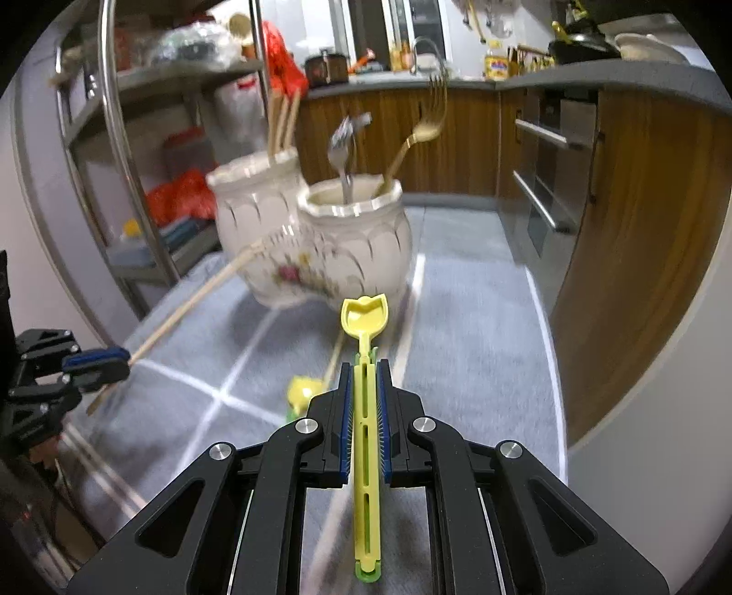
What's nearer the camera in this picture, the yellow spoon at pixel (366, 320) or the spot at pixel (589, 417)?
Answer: yellow spoon at pixel (366, 320)
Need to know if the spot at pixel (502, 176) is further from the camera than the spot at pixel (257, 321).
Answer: Yes
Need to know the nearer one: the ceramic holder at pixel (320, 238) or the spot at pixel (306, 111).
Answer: ceramic holder at pixel (320, 238)
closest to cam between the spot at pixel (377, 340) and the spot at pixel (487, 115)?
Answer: spot at pixel (377, 340)
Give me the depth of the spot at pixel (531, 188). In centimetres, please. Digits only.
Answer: 80.4
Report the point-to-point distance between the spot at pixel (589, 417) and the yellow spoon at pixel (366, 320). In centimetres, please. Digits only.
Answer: 50.9
